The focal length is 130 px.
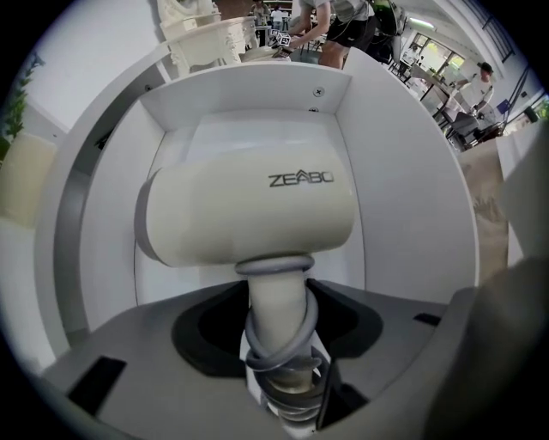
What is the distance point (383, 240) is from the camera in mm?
95

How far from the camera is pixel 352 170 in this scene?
0.137m

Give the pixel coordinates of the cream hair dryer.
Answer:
(250, 215)

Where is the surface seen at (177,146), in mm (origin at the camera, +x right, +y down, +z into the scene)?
(-144, -106, 148)

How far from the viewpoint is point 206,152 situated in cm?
13.1

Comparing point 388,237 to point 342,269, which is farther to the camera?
point 342,269

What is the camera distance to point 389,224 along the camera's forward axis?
0.286 ft

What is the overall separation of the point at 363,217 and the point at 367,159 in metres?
0.061

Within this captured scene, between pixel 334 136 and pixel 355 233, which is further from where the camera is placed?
pixel 334 136

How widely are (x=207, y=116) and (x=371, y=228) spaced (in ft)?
0.819

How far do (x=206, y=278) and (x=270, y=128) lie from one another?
0.182m

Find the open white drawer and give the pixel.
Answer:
(403, 189)

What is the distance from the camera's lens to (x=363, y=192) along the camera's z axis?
0.122 meters

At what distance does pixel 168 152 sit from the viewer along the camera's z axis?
14.6 cm

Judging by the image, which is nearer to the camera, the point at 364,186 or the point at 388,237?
the point at 388,237

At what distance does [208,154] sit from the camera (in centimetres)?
13.1

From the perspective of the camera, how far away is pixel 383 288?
8.8 cm

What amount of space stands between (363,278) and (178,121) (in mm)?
323

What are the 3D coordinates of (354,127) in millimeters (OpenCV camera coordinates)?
(92, -107, 120)
